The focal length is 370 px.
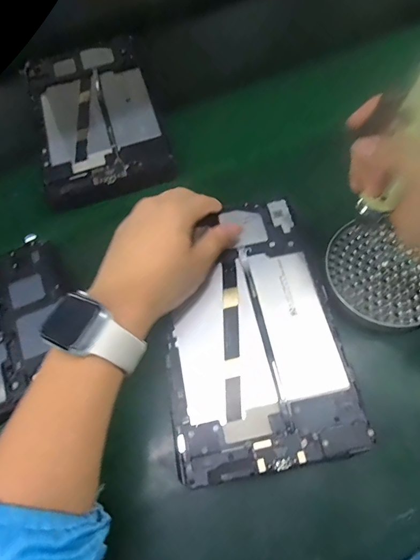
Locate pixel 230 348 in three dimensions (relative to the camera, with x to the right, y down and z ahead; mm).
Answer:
(18, 60, 327)

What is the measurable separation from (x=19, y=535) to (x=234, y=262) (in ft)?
0.837

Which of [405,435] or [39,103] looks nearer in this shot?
[405,435]

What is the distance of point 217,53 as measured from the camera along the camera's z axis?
2.243ft

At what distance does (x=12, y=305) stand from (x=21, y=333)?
0.102 ft

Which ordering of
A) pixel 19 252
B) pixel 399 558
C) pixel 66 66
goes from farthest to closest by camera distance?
1. pixel 66 66
2. pixel 19 252
3. pixel 399 558

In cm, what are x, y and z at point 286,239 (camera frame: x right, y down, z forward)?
(7.5, -4.0, 36.5)

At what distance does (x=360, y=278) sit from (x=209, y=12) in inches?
21.73

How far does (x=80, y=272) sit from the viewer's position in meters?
0.371

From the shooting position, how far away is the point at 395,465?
30.2 centimetres

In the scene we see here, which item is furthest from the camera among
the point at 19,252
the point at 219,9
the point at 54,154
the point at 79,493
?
the point at 219,9

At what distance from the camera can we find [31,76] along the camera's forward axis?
481 millimetres

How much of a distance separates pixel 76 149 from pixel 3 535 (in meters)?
0.376

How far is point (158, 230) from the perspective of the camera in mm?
285

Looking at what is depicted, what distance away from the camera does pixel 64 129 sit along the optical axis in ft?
1.465

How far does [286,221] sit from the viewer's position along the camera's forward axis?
37.2 cm

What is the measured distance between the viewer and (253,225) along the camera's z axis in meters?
0.377

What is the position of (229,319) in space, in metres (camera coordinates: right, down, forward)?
(0.017, 0.036, 0.337)

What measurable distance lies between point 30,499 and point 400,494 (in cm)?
26.9

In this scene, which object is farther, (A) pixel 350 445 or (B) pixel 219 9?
(B) pixel 219 9

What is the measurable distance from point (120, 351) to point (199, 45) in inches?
24.88

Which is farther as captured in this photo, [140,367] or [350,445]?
[140,367]

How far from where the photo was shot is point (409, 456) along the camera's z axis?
302 mm
